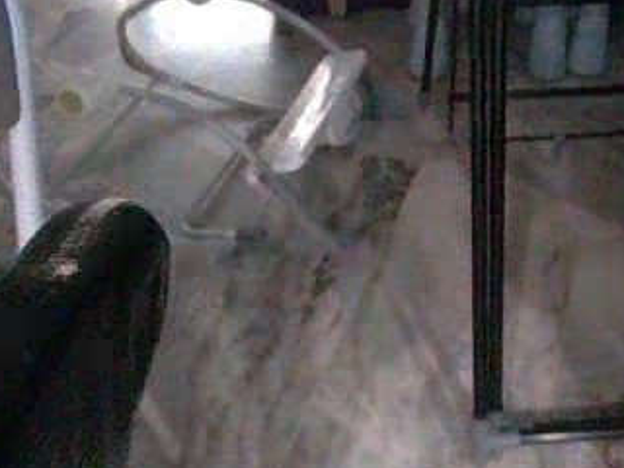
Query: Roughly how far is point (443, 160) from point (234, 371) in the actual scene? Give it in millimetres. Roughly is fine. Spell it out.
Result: five hundred fifty millimetres
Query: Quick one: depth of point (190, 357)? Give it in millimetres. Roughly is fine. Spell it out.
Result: one thousand ninety-nine millimetres
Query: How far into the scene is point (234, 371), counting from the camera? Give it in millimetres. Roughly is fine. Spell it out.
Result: one thousand seventy-seven millimetres
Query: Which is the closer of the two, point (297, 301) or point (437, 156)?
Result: point (297, 301)
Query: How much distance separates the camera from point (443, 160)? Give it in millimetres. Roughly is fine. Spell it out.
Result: one thousand three hundred eighty-two millimetres
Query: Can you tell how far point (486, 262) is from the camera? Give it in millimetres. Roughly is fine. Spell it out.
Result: eight hundred fifty millimetres
